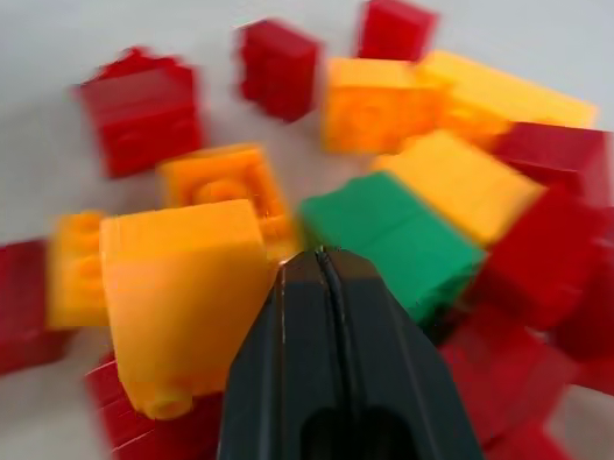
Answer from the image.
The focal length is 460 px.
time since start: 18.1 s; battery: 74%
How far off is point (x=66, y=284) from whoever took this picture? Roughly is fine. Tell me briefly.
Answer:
About 4 inches.
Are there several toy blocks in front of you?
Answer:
Yes, there are several.
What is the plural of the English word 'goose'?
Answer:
Geese
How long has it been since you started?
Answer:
18.1 s
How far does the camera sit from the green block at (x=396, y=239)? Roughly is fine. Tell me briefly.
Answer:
Somewhere near 5 inches.
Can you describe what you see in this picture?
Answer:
A dark gripper is reaching over a jumble of colourful toy building blocks scattered on a pale surface.
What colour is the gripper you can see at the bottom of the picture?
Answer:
Black
